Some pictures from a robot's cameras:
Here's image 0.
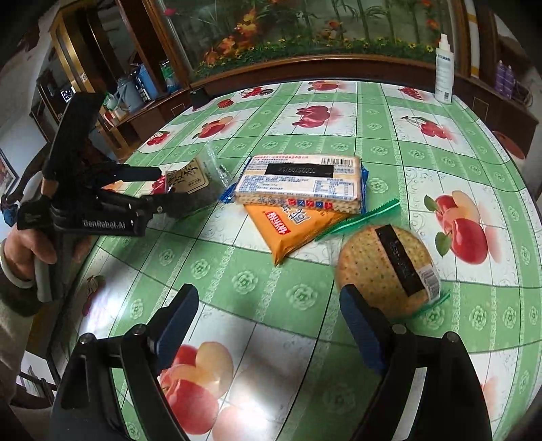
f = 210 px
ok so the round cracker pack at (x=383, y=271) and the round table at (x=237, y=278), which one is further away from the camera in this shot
round table
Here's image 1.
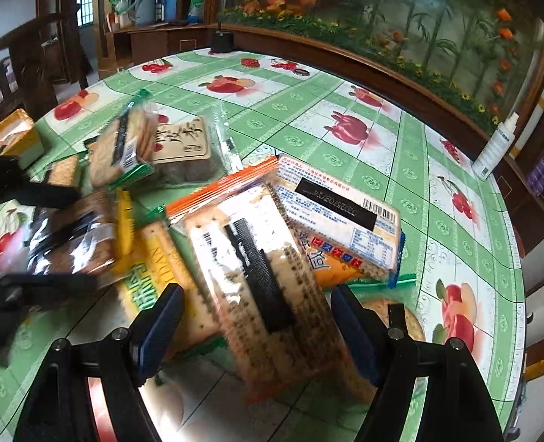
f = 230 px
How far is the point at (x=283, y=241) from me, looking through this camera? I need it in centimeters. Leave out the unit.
11.2
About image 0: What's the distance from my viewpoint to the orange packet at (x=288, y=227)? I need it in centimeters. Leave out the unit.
16.1
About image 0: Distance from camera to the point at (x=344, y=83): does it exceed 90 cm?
No.
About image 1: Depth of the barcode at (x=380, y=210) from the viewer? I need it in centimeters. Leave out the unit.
15.4
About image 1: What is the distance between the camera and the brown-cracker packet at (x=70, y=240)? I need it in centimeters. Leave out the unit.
9.9
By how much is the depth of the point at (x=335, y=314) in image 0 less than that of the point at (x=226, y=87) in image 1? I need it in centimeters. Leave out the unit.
19.1
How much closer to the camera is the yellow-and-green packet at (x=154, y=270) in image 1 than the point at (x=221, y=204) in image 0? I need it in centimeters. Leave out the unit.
10.7
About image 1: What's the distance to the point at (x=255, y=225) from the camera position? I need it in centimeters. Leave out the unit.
11.5
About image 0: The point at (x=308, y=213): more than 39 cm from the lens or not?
No.
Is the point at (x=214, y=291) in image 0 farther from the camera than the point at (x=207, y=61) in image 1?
No.
